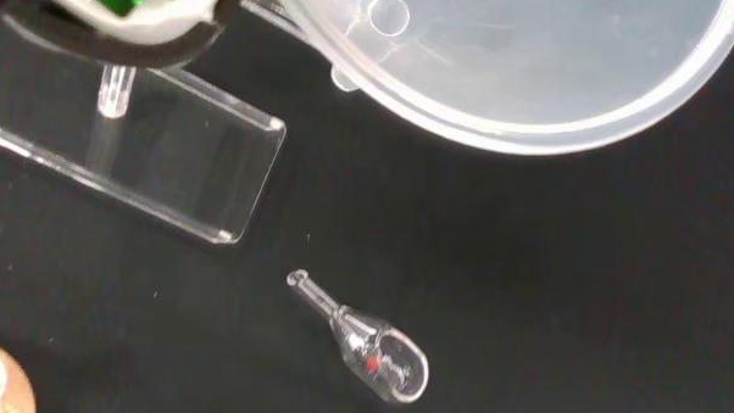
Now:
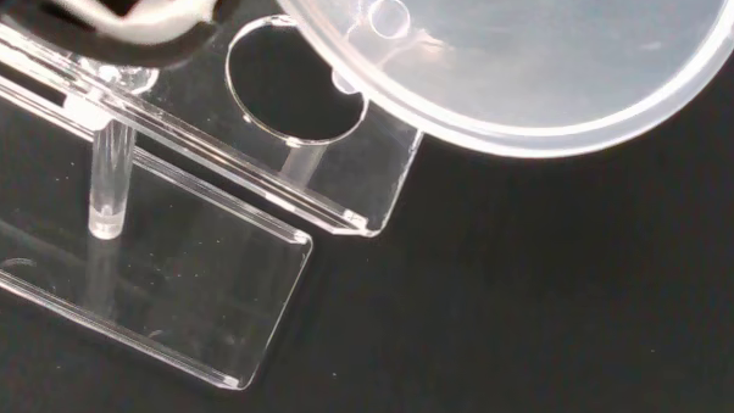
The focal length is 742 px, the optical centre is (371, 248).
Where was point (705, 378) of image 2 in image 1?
[613, 249]
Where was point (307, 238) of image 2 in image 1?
[281, 125]
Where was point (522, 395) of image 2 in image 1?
[464, 257]
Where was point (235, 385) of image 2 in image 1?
[228, 239]
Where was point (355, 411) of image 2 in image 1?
[327, 264]
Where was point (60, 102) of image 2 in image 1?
hidden
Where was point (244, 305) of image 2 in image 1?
[230, 177]
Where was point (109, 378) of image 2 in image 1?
[120, 230]
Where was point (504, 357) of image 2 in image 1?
[448, 227]
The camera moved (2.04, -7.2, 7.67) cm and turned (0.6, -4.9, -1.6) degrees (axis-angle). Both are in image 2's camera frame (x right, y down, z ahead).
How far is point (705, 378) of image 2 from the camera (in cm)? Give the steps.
In image 1: (613, 249)
Lens distortion: small
With the camera's turn undone = (613, 249) rotated by (-0.6, 4.9, 1.6) degrees = (685, 265)
Shift in y = 265 - 378 = -113 px
Pixels from centre = 265 - 248 = 17 px
Depth = (focal length * move down - pixels from centre * move ahead) / shift = (742 * (-7.2) - 17 * 7.67) / (-113) = (-5342.4 - 130.39) / (-113) = -5472.79 / (-113) = 48.4 cm
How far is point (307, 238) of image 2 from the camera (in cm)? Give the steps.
In image 1: (281, 125)
Lens distortion: small
With the camera's turn undone = (281, 125) rotated by (-0.6, 4.9, 1.6) degrees = (348, 132)
Shift in y = 132 - 238 = -106 px
Pixels from centre = 132 - 248 = -116 px
Depth = (focal length * move down - pixels from centre * move ahead) / shift = (742 * (-7.2) - (-116) * 7.67) / (-106) = (-5342.4 - (-889.72)) / (-106) = -4452.68 / (-106) = 42.0 cm
